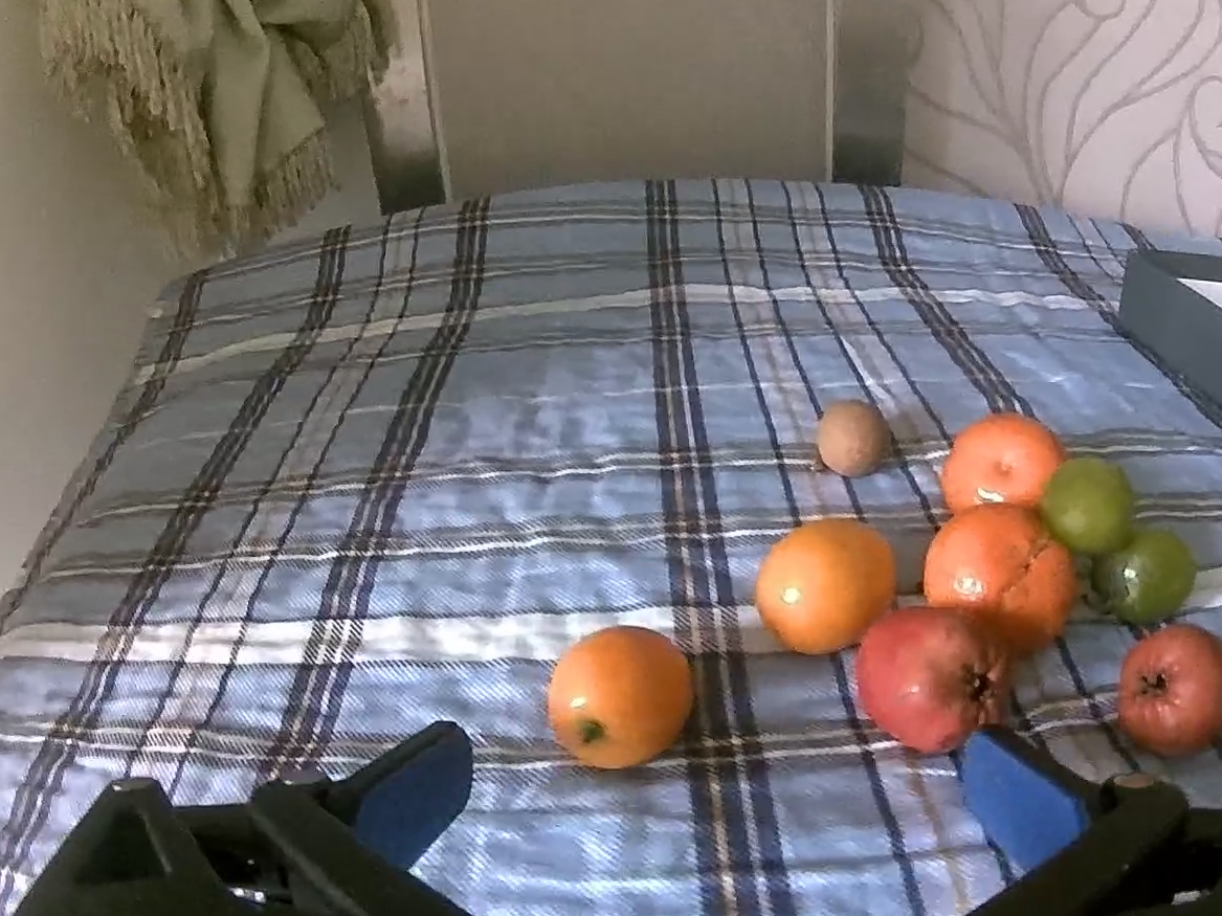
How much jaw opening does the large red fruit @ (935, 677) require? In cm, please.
3.4 centimeters
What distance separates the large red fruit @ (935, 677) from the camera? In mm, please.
158 millimeters
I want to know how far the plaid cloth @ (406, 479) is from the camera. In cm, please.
26.0 centimeters
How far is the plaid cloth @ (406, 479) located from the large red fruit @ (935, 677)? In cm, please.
19.3 centimeters
